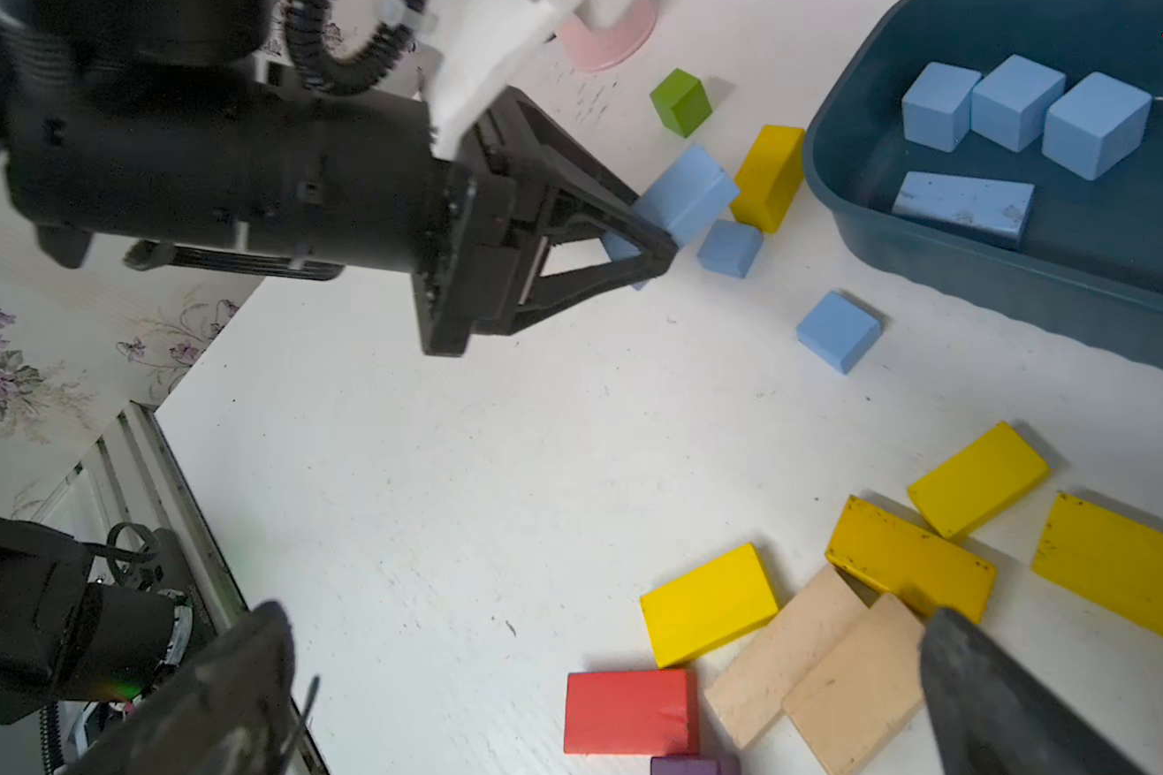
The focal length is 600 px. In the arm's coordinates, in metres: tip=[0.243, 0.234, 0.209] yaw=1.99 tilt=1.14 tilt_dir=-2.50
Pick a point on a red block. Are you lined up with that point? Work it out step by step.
Red block: at (632, 712)
Where the gripper would land if lowered straight down: (817, 716)
Gap right in the image ≈ -0.081 m
Gap up in the image ≈ 0.003 m
Image right, in the arm's axes = (cos(yaw), sin(yaw)) = (cos(1.99), sin(1.99)) = (-0.407, 0.913)
Image up, in the arm's axes = (-sin(yaw), cos(yaw)) = (-0.913, -0.407)
Move = gap right × image right + gap up × image up = -0.081 × (-0.407, 0.913) + 0.003 × (-0.913, -0.407) = (0.030, -0.075) m
Goal = tip + move = (0.243, 0.234) + (0.030, -0.075) = (0.273, 0.159) m
Length of the move = √(0.030² + (-0.075)²) = 0.081 m
Lined up (within 0.02 m)? 0.081 ≥ 0.02, so no
